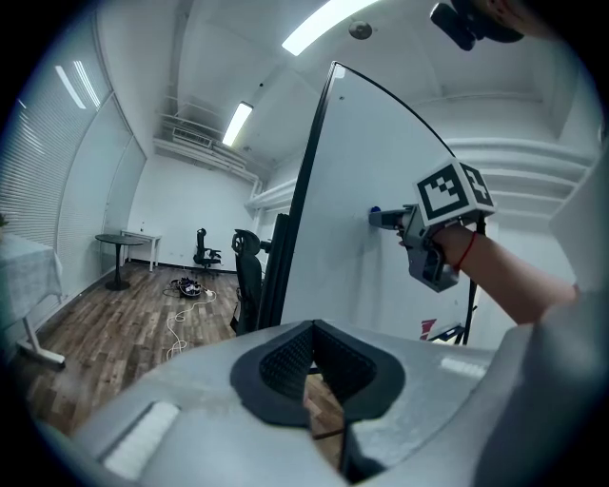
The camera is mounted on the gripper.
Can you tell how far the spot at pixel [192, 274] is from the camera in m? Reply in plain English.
Roughly 2.96 m.

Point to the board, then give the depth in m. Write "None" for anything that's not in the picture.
[352, 248], 0.29 m

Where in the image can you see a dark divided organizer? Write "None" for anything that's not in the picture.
None

